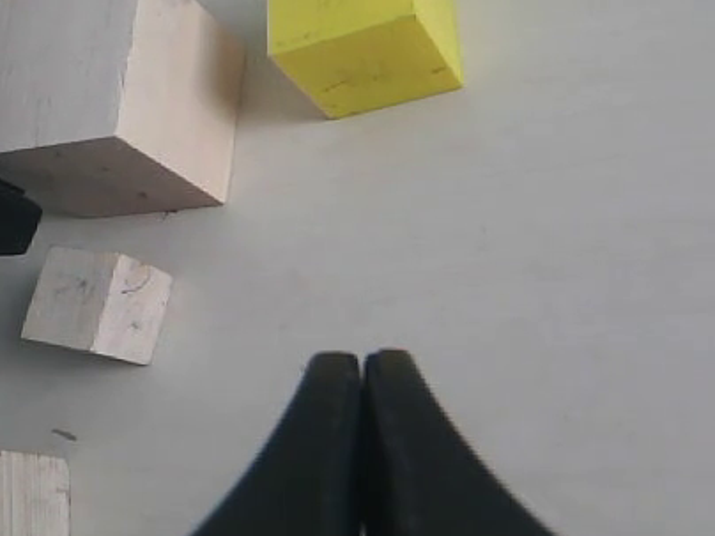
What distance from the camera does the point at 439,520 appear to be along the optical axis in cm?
7.9

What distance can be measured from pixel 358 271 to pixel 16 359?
0.571ft

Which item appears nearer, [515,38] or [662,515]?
[662,515]

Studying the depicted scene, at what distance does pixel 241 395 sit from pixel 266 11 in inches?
7.19

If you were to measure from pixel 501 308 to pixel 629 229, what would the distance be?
0.177ft

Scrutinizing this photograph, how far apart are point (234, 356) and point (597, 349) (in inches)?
5.74

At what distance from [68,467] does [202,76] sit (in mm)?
177

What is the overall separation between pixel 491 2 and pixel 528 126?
0.062m

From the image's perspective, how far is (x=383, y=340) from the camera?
34.1 cm

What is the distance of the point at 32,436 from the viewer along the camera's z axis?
15.62 inches

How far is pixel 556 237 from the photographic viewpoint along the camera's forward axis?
0.324 metres

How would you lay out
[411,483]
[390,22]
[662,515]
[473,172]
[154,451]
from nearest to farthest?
[411,483], [662,515], [390,22], [473,172], [154,451]

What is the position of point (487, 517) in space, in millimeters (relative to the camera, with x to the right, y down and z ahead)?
(11, 22, 79)

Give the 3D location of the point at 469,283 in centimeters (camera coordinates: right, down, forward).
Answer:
(4.3, 0.6, 33.3)

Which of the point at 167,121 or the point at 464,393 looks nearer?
the point at 464,393

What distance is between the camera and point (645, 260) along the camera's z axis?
0.309 meters

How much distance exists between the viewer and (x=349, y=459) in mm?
92

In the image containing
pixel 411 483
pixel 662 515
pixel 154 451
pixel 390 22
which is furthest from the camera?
pixel 154 451

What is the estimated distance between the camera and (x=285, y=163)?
0.382 m

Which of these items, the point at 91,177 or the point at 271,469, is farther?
the point at 91,177

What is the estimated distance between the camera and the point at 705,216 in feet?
1.000

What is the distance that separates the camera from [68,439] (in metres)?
0.388

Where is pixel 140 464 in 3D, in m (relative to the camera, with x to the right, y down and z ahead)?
(-0.089, 0.080, 0.370)
